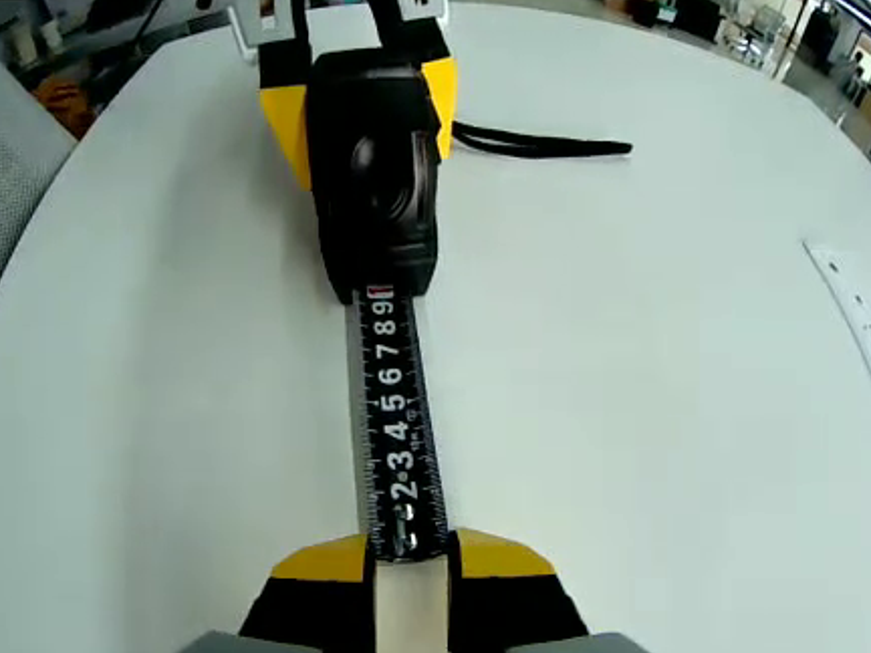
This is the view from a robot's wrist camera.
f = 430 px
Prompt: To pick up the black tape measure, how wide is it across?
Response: 2.0 cm

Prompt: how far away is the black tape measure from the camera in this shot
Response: 12.4 cm

